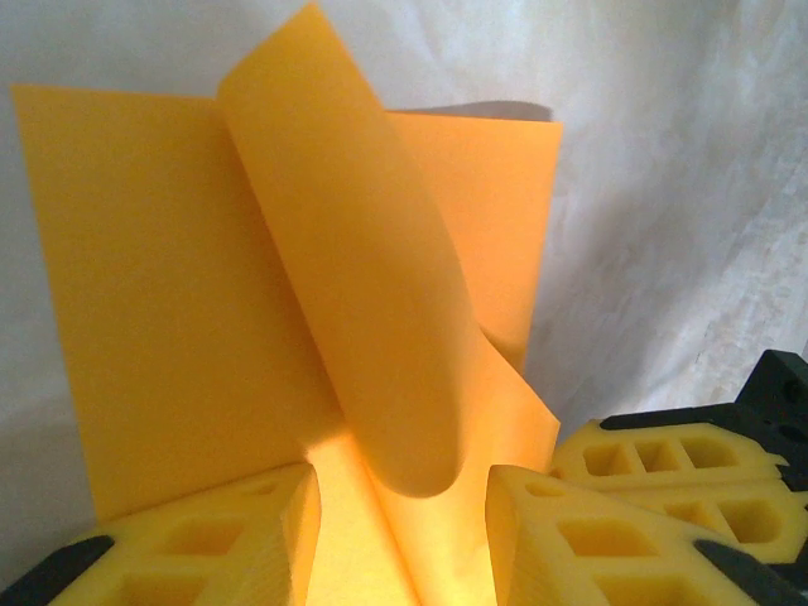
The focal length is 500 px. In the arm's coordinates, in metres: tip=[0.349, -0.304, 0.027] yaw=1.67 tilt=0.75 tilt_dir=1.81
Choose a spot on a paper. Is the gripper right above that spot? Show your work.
Paper: pixel (200, 384)
Going straight down, the gripper lands at: (399, 488)
Gap right in the picture: about -0.030 m
Gap up in the picture: about 0.028 m
Picture right, in the arm's axes = (cos(yaw), sin(yaw)) = (cos(1.67), sin(1.67)) = (-0.099, 0.995)
Picture up, in the arm's axes = (-sin(yaw), cos(yaw)) = (-0.995, -0.099)
Move = gap right * picture right + gap up * picture up = -0.030 * (-0.099, 0.995) + 0.028 * (-0.995, -0.099) = (-0.025, -0.033) m
Goal = tip + move = (0.349, -0.304) + (-0.025, -0.033) = (0.324, -0.337) m
Length of the move = sqrt((-0.025)^2 + (-0.033)^2) = 0.041 m
Lined up (within 0.02 m)? 0.041 >= 0.02, so no
